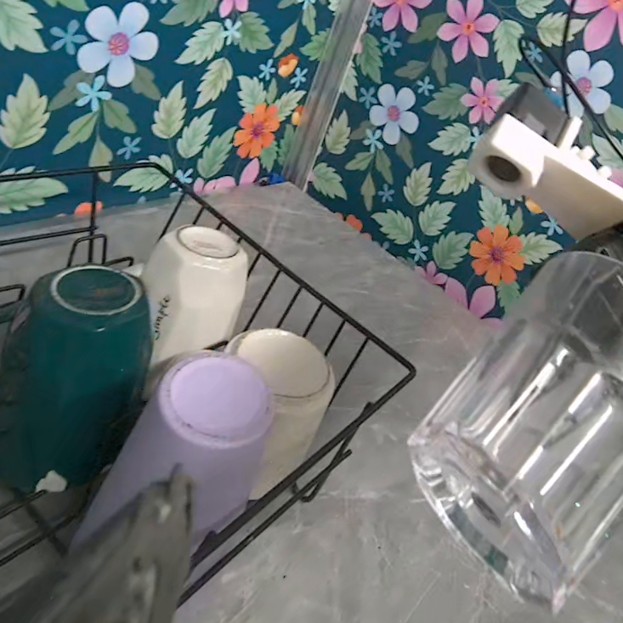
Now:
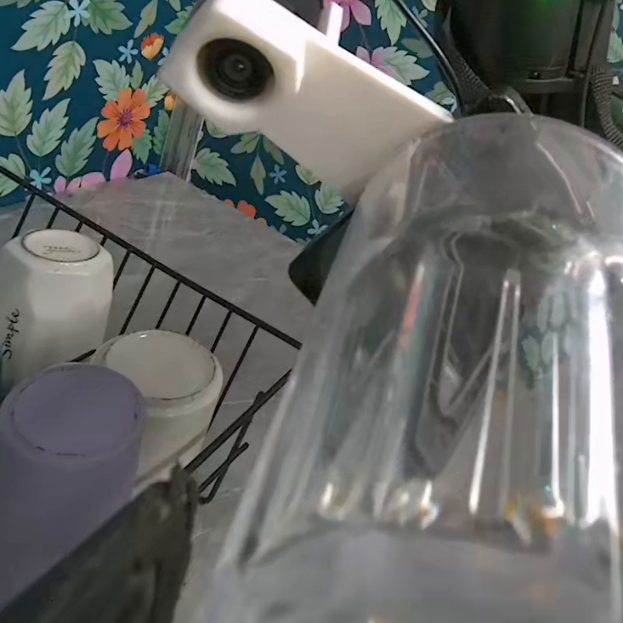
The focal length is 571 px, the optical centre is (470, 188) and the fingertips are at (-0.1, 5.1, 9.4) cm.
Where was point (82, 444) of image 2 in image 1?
[223, 427]
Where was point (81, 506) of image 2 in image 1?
[216, 483]
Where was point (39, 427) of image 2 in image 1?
[189, 406]
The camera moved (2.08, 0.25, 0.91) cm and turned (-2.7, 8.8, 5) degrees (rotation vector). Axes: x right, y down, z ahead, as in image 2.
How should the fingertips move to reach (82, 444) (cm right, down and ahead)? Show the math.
In image 1: (223, 427)
Lens distortion: small
Corrected for the turn = (223, 427) rotated by (2.7, -8.8, -5) degrees = (140, 439)
Disparity in x = 140 − 82 = 58 px
Pixels from centre = 140 − 470 = -330 px
Depth = (focal length × move right − pixels from centre × move ahead) / disparity = (571 × 2.08 − (-330) × 0.91) / 58 = (1187.68 − (-300.3)) / 58 = 1487.98 / 58 = 25.7 cm
Right of the camera ≈ -17.5 cm
Down from the camera ≈ 10.8 cm
Offset = (right, down, depth) − fingertips = (-17.5, 10.8, 25.7) − (-0.1, 5.1, 9.4) = (-17.4, 5.7, 16.3) cm
If I closed now, would that point be between the fingertips? no
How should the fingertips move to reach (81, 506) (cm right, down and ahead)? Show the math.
In image 1: (216, 483)
Lens distortion: small
Corrected for the turn = (216, 483) rotated by (2.7, -8.8, -5) degrees = (139, 498)
Disparity in x = 139 − 81 = 58 px
Pixels from centre = 139 − 470 = -331 px
Depth = (focal length × move right − pixels from centre × move ahead) / disparity = (571 × 2.08 − (-331) × 0.91) / 58 = (1187.68 − (-301.21)) / 58 = 1488.89 / 58 = 25.7 cm
Right of the camera ≈ -17.5 cm
Down from the camera ≈ 13.4 cm
Offset = (right, down, depth) − fingertips = (-17.5, 13.4, 25.7) − (-0.1, 5.1, 9.4) = (-17.4, 8.3, 16.3) cm
If I closed now, would that point be between the fingertips? no
